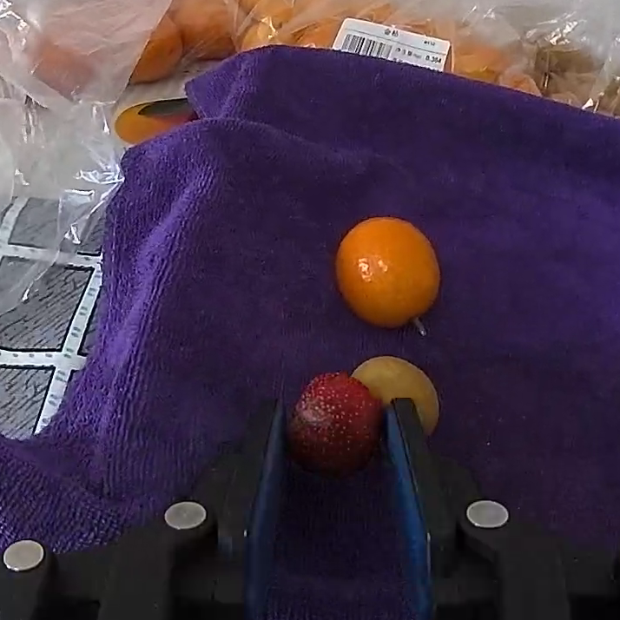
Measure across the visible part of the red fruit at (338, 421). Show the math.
Actual span ≈ 2.3 cm
Endpoints: (313, 472), (359, 381)
Span in the image = √((359 − 313)² + (472 − 381)²) = 102 px
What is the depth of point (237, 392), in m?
0.124
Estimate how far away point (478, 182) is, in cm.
22.1
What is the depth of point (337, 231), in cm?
17.9
